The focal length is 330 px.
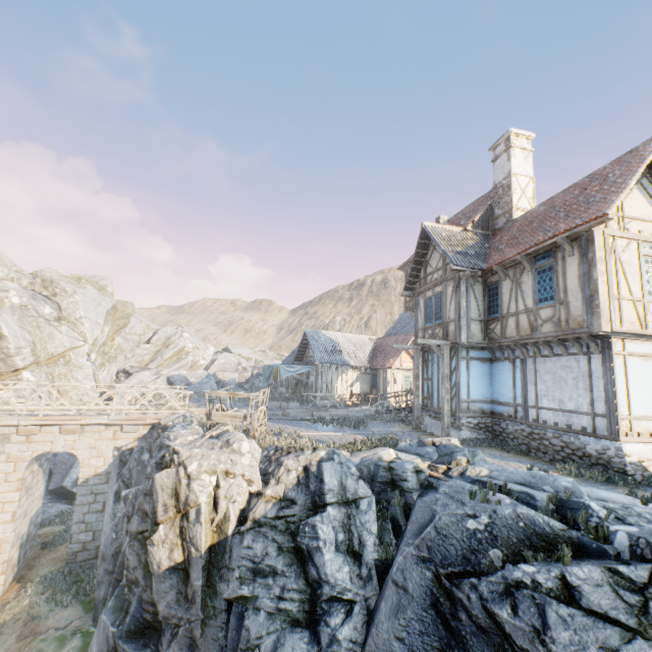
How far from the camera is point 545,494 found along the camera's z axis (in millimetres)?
6492

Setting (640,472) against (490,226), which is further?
(490,226)

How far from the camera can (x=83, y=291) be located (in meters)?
33.3

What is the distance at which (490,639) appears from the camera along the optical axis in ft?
16.3

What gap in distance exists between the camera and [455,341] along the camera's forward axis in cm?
1354

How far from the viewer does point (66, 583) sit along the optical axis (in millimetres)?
12695

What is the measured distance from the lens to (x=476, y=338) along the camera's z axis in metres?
13.4

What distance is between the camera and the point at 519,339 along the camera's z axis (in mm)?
11758

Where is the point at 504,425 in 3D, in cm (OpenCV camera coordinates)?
(695, 386, 1266)

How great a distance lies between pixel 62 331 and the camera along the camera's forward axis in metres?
29.3

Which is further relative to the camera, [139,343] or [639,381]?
[139,343]

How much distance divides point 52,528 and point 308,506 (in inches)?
755

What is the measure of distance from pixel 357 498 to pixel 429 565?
7.04 ft

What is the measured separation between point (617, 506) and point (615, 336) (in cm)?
567

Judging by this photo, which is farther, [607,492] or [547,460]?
[547,460]

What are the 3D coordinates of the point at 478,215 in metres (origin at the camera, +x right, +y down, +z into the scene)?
(7.58, -5.50, 16.23)

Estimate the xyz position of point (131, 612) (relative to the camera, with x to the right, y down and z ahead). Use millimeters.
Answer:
(-4925, 7278, 8273)

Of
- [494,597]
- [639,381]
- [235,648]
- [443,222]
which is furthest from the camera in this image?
[443,222]

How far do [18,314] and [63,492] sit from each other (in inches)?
598

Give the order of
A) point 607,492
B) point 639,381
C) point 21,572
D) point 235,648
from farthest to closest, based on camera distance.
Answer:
1. point 21,572
2. point 639,381
3. point 607,492
4. point 235,648

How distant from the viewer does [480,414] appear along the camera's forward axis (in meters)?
13.6

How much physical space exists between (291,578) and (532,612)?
4217 mm

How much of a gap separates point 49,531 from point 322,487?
19160 millimetres
